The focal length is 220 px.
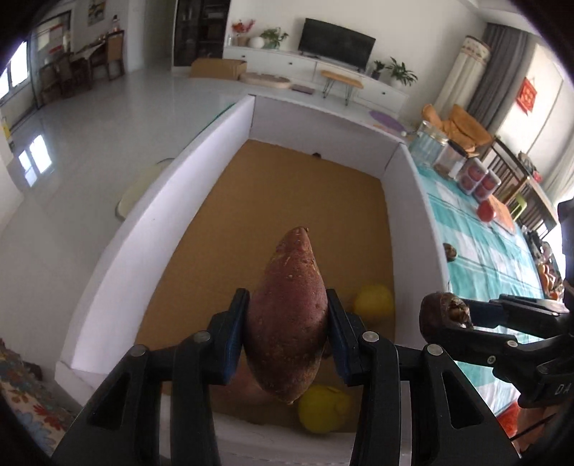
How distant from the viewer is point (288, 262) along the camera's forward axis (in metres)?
0.105

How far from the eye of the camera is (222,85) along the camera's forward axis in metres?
1.972

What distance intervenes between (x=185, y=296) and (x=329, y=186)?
0.900 feet

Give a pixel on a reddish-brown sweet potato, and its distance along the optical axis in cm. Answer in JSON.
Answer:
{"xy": [287, 266], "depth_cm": 10.3}

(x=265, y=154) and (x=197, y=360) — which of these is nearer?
(x=197, y=360)

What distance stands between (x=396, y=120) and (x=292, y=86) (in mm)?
1374

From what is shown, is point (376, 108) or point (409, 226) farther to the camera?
point (376, 108)

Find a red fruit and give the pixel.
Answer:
(486,211)

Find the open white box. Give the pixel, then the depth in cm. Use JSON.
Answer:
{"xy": [150, 222], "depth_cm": 16.5}

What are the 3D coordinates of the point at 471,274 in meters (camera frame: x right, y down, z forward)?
(0.385, 0.076, 0.330)

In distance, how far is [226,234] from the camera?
26.4 cm

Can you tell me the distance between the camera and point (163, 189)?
0.171 meters

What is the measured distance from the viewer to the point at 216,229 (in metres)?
0.265

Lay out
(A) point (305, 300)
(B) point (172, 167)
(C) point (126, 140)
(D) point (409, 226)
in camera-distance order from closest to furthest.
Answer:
(A) point (305, 300) → (B) point (172, 167) → (D) point (409, 226) → (C) point (126, 140)

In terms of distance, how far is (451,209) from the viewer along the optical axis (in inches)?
17.40

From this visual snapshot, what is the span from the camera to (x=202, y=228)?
262 millimetres

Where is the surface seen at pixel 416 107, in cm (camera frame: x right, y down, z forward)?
(172.5, -170.0, 214.6)

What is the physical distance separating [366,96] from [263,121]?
2537mm

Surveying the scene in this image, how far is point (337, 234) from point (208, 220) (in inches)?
6.83

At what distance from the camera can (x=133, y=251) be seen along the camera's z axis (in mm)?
148
